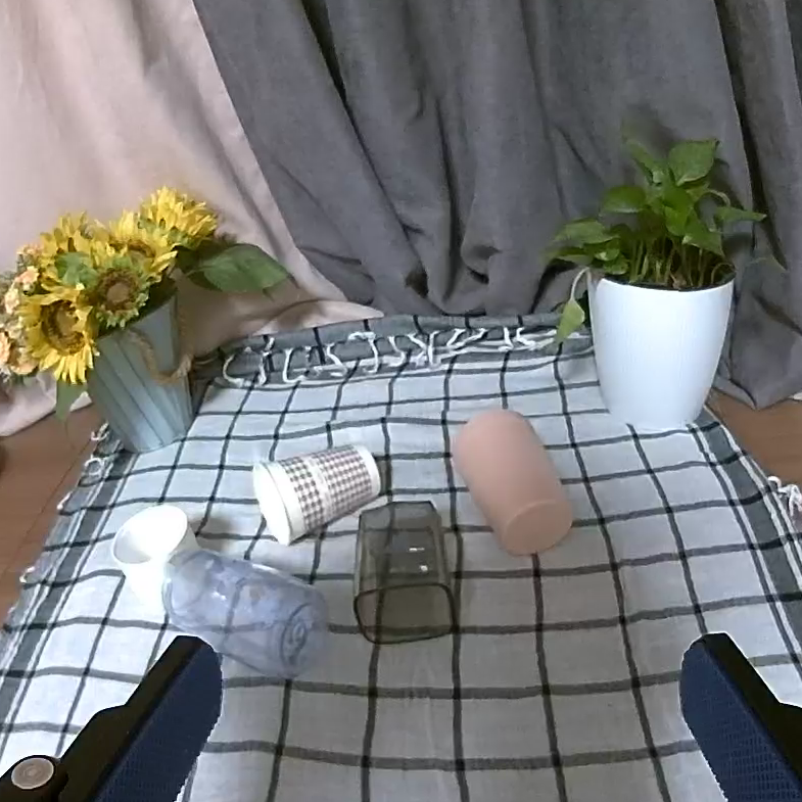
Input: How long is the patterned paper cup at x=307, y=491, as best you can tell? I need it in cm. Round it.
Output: about 10 cm
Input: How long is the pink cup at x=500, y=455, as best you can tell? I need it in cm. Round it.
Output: about 12 cm
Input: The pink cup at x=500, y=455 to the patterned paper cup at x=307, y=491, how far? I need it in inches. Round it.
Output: about 6 in
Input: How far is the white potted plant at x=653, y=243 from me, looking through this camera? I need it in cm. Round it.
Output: about 53 cm
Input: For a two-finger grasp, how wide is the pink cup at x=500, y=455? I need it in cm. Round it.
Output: about 7 cm
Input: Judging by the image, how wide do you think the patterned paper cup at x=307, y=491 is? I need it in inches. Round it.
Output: about 2 in
